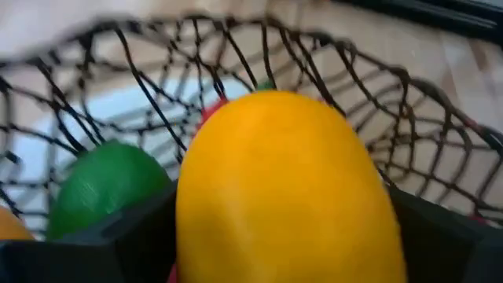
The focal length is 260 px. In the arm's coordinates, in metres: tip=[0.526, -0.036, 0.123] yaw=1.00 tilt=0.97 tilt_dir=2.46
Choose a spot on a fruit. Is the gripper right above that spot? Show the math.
Fruit: at (285, 215)
Going straight down, the gripper lands at: (277, 189)
Gap right in the picture: about -0.007 m (measured in the arm's xy plane; from this camera angle, the point appears right of the landing spot)
Gap up in the picture: about -0.025 m
Picture right, in the arm's axes = (cos(yaw), sin(yaw)) = (cos(1.00), sin(1.00)) = (0.540, 0.841)
Picture up, in the arm's axes = (-sin(yaw), cos(yaw)) = (-0.841, 0.540)
Move = gap right * picture right + gap up * picture up = -0.007 * (0.540, 0.841) + (-0.025) * (-0.841, 0.540) = (0.017, -0.019) m
Goal = tip + move = (0.526, -0.036) + (0.017, -0.019) = (0.543, -0.055) m
Length of the move = sqrt(0.017^2 + (-0.019)^2) = 0.025 m
Lined up (within 0.02 m)? 0.025 >= 0.02, so no
